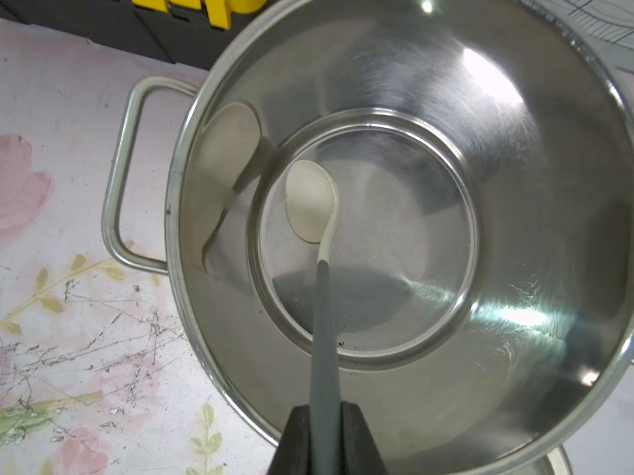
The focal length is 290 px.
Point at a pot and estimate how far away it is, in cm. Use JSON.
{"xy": [466, 118], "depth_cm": 25.5}
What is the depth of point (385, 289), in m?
0.321
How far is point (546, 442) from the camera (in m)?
0.155
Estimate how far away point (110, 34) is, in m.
0.297
